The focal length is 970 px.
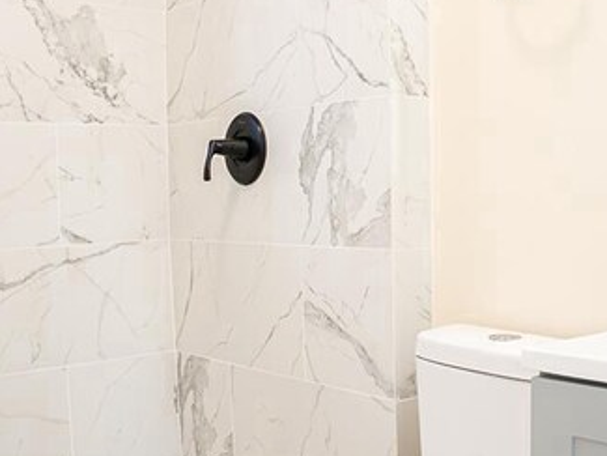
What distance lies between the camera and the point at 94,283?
253 cm

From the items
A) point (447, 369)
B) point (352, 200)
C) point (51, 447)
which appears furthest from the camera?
point (51, 447)

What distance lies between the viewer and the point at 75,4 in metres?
2.50

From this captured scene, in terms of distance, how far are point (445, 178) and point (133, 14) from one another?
1.03m

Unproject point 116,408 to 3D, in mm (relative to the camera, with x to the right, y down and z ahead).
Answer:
(-487, 473, 2561)

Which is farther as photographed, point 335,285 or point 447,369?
point 335,285

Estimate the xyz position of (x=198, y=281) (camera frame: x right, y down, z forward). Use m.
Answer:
(-0.27, 0.14, 2.56)

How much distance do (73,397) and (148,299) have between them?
32 cm

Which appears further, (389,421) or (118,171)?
(118,171)

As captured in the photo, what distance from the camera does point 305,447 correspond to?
2.20m

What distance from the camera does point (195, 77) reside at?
2.53 m

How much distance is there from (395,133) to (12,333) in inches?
42.9

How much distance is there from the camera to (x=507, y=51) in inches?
74.3

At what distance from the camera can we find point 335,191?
2.10 meters

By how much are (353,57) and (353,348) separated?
0.61m

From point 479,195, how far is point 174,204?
3.21 feet

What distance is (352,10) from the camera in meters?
2.04

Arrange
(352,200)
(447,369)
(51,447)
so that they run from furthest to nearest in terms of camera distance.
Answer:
(51,447), (352,200), (447,369)

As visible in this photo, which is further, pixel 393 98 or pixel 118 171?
pixel 118 171

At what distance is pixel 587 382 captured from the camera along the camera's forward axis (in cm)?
120

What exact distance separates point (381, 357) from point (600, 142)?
0.62m

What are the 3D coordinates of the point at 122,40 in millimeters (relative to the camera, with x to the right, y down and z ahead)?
(-462, -480, 2575)

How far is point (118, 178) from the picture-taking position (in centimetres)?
257
